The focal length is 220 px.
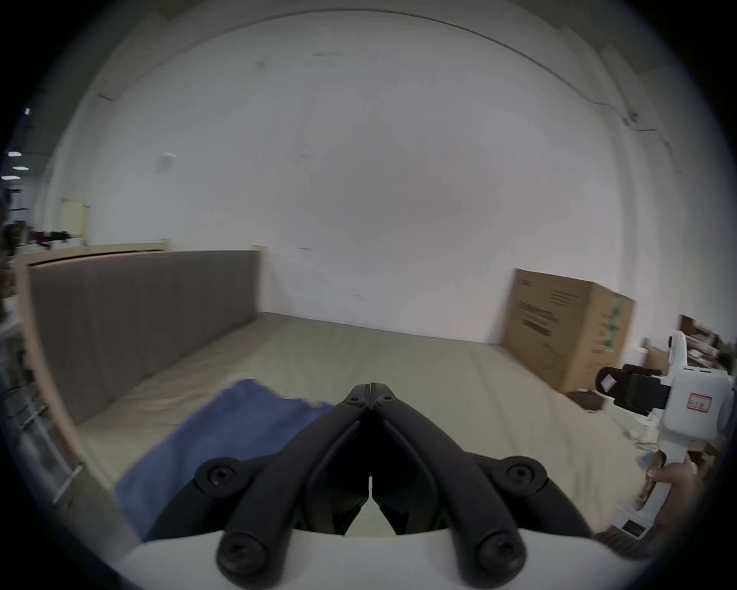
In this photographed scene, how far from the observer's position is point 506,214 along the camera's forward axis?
3.614 feet

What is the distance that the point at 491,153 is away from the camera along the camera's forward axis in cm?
102.7

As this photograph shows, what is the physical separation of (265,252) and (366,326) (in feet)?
2.369

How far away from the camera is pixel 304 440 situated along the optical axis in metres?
0.063

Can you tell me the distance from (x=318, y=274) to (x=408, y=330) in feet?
1.978

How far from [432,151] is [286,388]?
133.9cm

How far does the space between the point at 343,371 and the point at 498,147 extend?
1.536 meters

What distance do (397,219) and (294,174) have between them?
639mm

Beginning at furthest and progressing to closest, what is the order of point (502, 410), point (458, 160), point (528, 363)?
point (458, 160), point (528, 363), point (502, 410)

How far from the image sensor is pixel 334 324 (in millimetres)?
1193

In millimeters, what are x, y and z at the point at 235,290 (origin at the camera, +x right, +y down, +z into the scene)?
(-612, -26, 890)

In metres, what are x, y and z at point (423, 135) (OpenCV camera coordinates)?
(0.317, -0.934, 1.021)

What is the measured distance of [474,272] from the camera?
1.171 metres

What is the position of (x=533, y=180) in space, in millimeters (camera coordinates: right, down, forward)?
(1099, -771, 1045)

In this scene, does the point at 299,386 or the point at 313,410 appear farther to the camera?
the point at 299,386

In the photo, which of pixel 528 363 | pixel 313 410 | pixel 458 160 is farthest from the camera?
pixel 458 160

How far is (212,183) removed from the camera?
1056 mm

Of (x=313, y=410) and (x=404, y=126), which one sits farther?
(x=404, y=126)

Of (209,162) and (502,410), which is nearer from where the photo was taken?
(502,410)

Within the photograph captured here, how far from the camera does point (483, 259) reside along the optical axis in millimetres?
1157

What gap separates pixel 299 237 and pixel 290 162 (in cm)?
45.9

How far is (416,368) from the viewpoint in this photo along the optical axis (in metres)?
0.813

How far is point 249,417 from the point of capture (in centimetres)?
41.1
